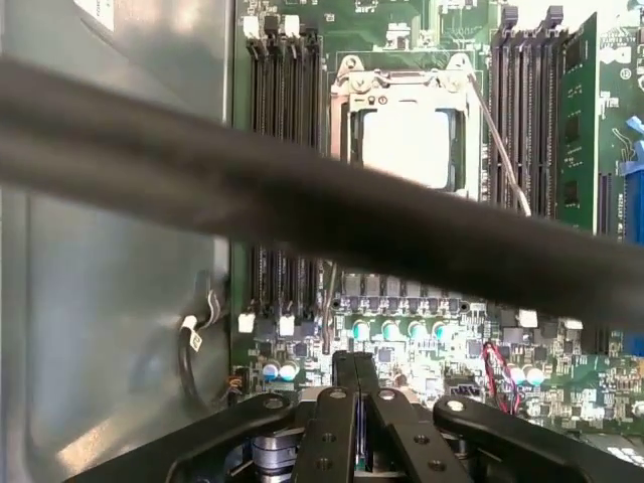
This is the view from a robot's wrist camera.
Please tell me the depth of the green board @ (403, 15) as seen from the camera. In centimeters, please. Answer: I'd estimate 20.5 centimeters.
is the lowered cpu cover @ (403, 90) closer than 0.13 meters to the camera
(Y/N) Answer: N
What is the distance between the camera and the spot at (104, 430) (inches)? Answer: It's 4.5 inches away.
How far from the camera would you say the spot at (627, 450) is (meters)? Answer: 0.188 meters or so.
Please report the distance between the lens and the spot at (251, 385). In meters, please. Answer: Approximately 0.211 meters.
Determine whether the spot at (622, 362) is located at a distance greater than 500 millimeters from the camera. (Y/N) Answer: N
